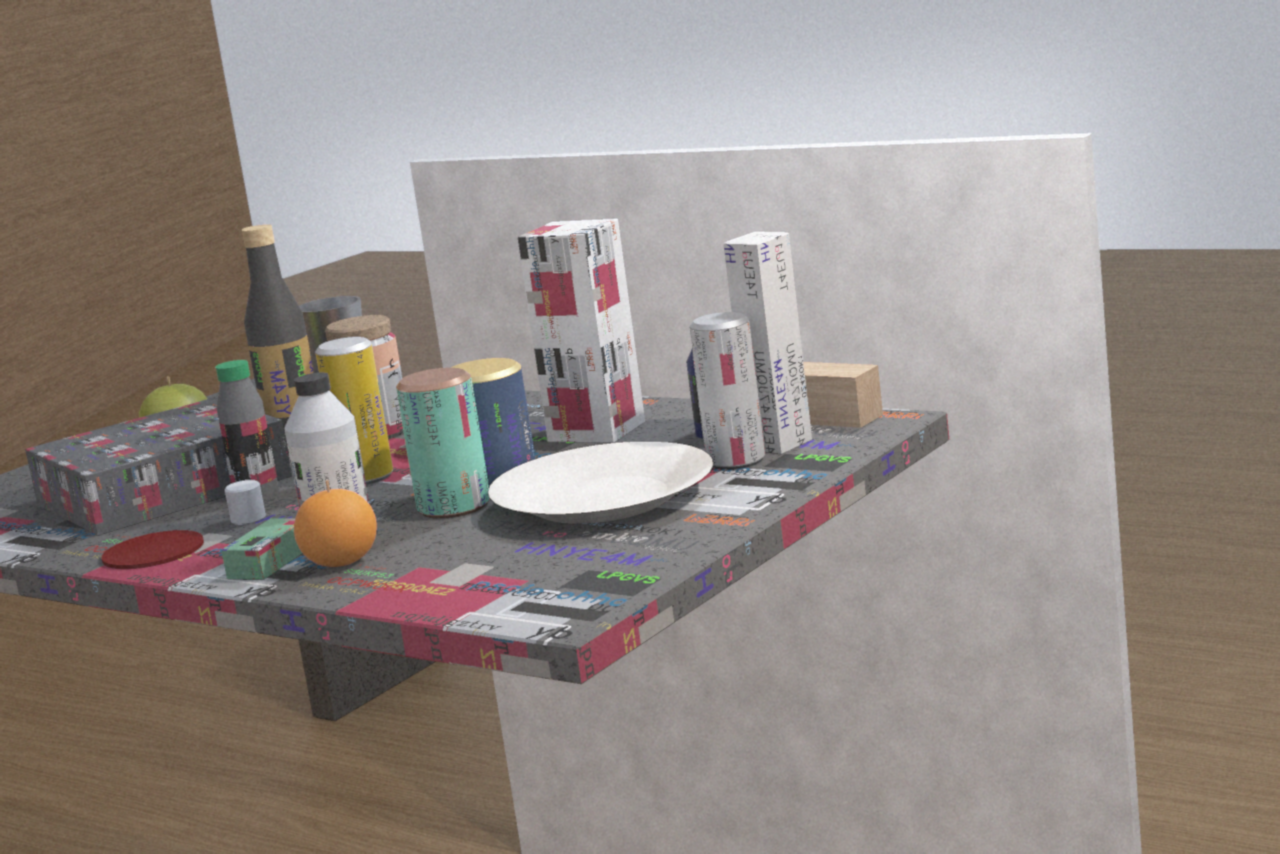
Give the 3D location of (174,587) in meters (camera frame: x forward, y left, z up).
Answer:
(1.650, 0.389, -0.134)

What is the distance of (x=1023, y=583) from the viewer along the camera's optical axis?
2258 millimetres

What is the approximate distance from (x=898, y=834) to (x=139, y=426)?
3.573 ft

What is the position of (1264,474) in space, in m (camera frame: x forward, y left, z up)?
(4.056, -1.283, -0.098)

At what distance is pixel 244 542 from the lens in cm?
165.4

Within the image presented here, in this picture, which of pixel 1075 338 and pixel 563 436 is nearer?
pixel 563 436

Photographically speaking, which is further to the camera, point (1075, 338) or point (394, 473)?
point (1075, 338)

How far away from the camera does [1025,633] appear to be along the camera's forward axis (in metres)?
2.276

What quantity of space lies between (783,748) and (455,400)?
99.3 centimetres

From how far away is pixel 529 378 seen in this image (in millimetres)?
2596

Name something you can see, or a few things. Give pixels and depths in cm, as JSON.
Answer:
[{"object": "coaster", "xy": [152, 549], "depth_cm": 174.8}, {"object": "bottle", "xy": [244, 428], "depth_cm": 184.9}]

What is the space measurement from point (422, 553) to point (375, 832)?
1466mm

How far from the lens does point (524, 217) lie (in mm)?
2520

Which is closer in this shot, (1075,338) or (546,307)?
(546,307)

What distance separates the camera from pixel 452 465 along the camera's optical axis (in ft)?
5.643

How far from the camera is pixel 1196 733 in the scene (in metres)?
2.966

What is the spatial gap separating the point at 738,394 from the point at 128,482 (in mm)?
576

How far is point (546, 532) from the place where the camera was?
5.451ft
